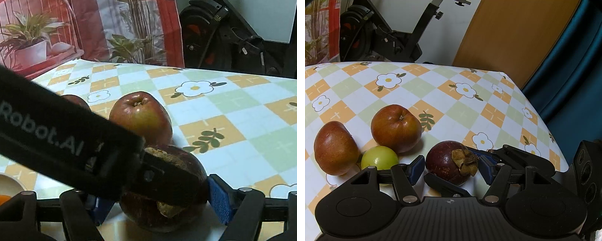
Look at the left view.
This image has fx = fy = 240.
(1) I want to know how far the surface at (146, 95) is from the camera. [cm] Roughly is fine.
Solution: Roughly 21 cm.
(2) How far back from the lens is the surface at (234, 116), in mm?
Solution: Around 253 mm.
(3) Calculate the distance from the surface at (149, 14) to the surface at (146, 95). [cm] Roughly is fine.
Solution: Looks like 91 cm.
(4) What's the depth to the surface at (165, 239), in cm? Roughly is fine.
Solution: Depth: 13 cm.
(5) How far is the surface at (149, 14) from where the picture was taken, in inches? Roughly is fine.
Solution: 39 in, roughly.
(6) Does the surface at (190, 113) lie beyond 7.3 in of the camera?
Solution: Yes
